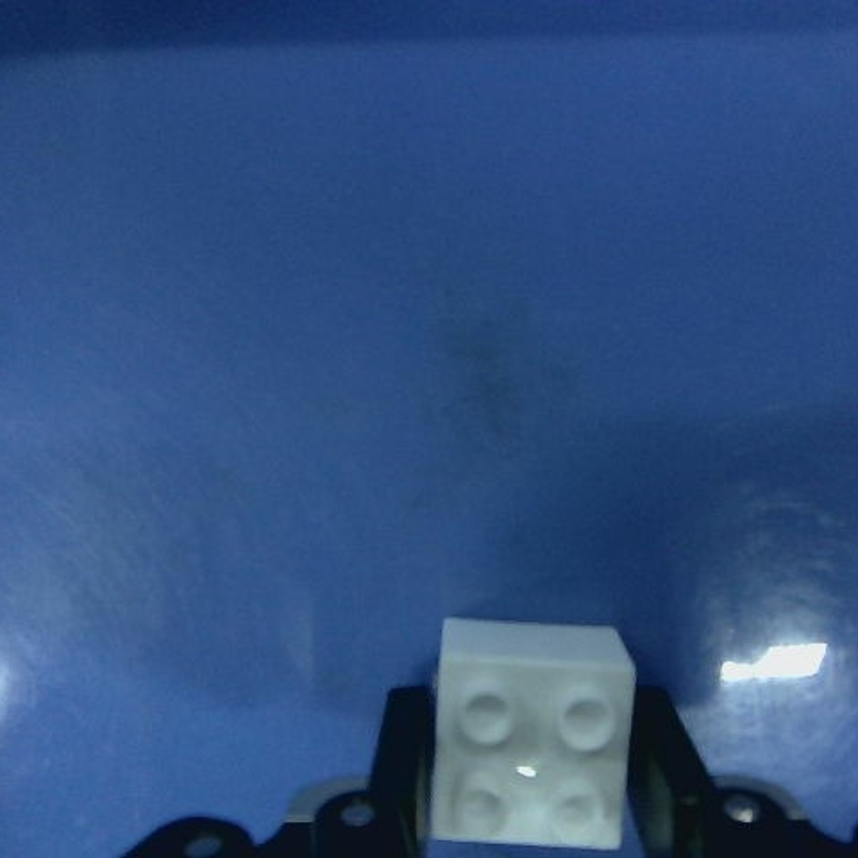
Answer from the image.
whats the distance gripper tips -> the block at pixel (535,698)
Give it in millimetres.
Close to 21 mm.
